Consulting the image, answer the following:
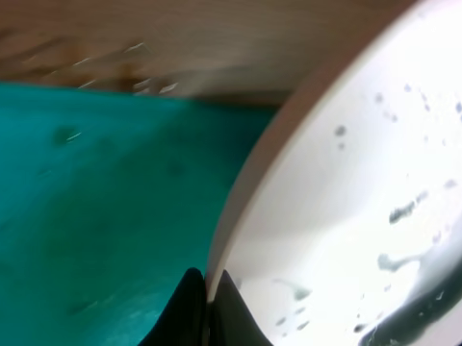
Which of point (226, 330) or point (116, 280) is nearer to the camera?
point (226, 330)

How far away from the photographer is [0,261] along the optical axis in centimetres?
20.4

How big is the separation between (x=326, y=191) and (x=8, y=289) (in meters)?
0.229

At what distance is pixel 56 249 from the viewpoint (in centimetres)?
21.2

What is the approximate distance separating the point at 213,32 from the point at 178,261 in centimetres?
16.8

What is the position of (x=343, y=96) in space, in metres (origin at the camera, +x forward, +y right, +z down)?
(0.086, 0.030, -0.020)

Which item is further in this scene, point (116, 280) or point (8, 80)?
point (116, 280)

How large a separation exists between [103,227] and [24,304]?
7.9cm

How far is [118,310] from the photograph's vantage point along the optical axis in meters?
0.228

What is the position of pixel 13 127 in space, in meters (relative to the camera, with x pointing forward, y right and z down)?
(0.193, -0.142, -0.029)

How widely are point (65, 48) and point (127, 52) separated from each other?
4.0 centimetres

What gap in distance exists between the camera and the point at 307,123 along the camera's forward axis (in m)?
0.087

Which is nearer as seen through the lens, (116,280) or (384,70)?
(384,70)

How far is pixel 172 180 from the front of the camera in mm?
225

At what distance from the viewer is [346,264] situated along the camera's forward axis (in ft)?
0.377

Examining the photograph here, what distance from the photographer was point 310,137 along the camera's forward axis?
89 mm

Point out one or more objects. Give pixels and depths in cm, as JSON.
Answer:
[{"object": "white plate", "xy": [360, 193], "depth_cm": 10.2}]

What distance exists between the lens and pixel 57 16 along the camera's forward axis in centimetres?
19.5
